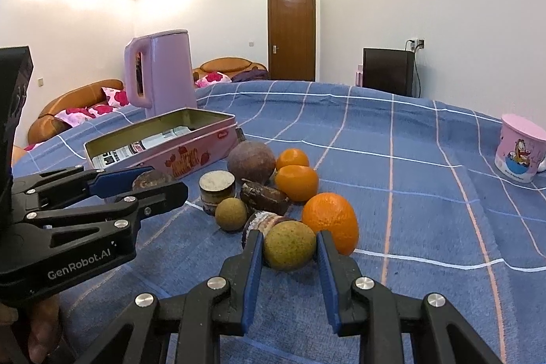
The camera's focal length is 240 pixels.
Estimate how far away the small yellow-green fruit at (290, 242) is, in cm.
11.5
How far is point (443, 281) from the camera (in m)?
0.13
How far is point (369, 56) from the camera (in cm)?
187.6
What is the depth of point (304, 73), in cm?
432.1
